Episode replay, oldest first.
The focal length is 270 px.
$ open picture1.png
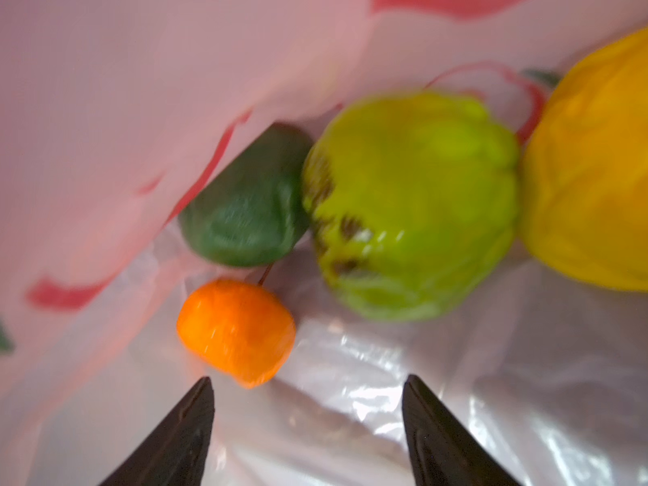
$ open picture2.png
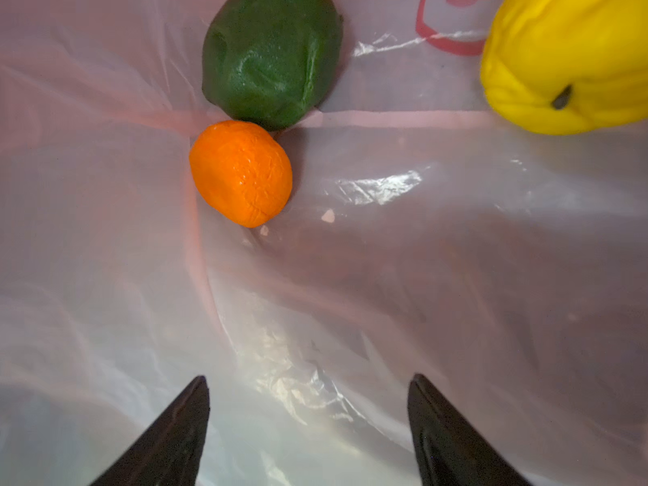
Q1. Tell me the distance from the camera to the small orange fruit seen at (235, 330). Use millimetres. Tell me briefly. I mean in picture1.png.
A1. I'd say 127 millimeters.

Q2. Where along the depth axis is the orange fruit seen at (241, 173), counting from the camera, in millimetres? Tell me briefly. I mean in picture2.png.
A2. 148 millimeters from the camera.

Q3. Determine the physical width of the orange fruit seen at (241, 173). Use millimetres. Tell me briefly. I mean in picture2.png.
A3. Close to 61 millimeters.

